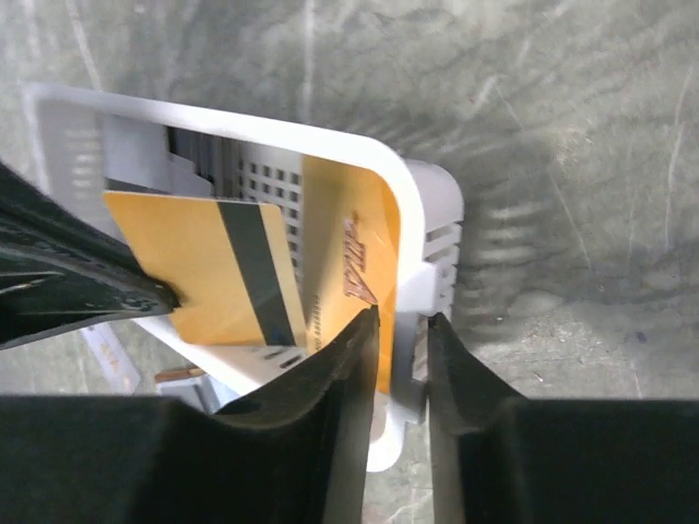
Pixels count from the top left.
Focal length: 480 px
Question: Suppose the planner mirrors the frame horizontally. Which side, left or right, holds the white slotted basket at [101, 131]?
Answer: right

Question: Which side of the frame should the arm head for if it wants to touch the orange-gold credit card at [210, 246]: left or right?
Answer: left

